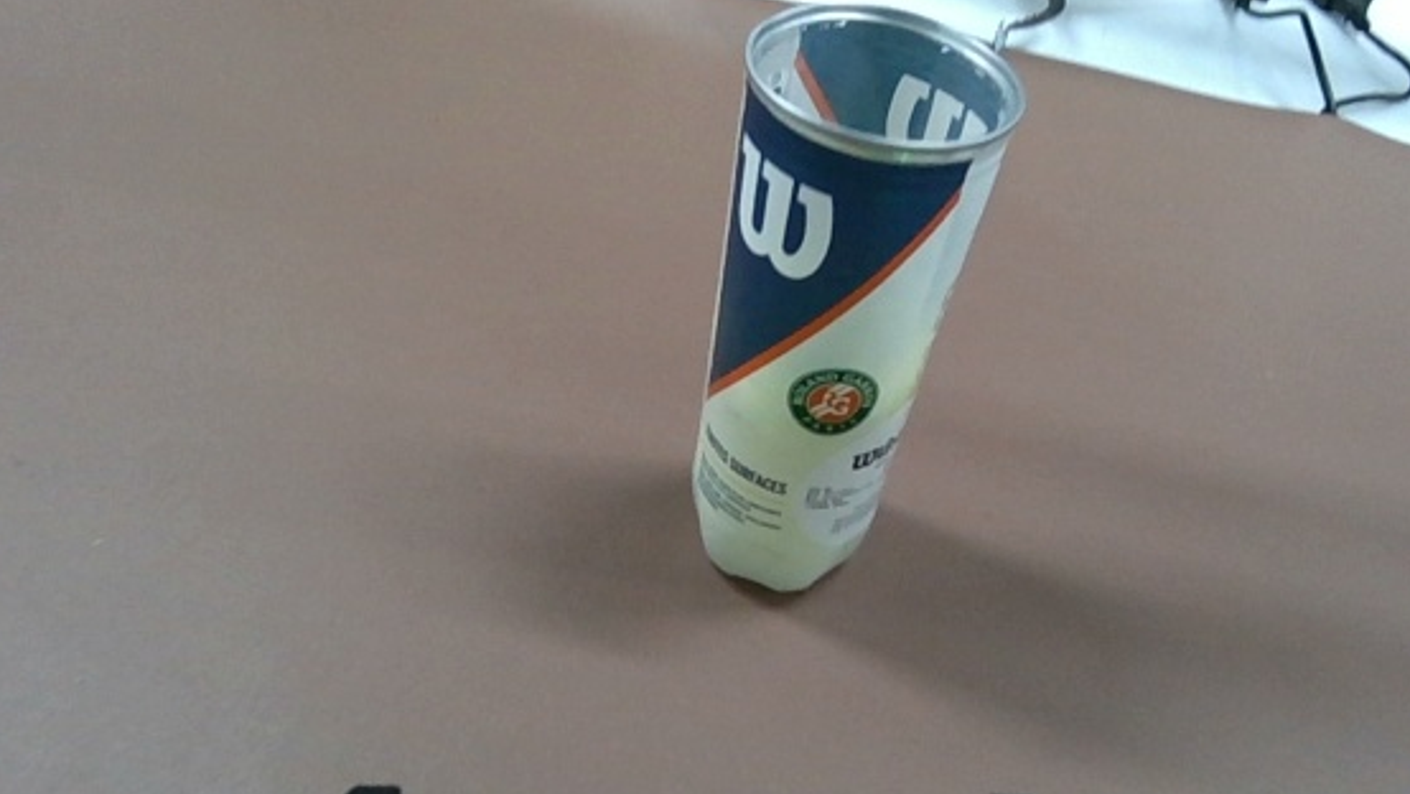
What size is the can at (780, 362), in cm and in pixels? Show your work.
Real size ≈ 20.8 cm
Edges: (709, 556), (908, 14)
Size in the image = √((908 − 709)² + (556 − 14)²) = 577 px
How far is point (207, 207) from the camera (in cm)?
49.9
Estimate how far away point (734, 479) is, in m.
0.354
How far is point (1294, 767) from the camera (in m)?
0.379
